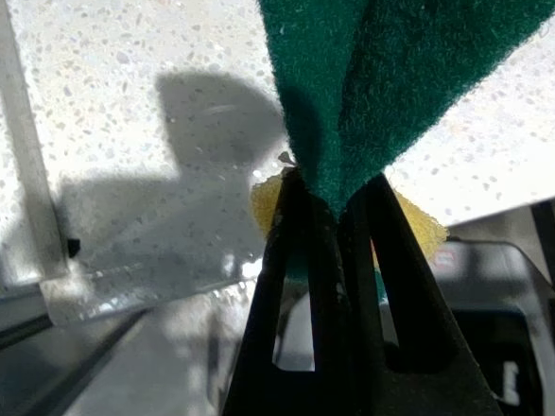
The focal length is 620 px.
depth offset point (524, 221) relative to point (68, 108): 0.81 m
depth offset point (533, 286) relative to point (92, 31): 0.74 m
depth offset point (419, 164) relative to point (11, 147): 0.06 m
point (533, 286)–point (437, 188) distance: 0.83 m
distance from point (419, 164) to point (68, 108): 0.16 m
distance from camera to point (437, 188): 0.29 m
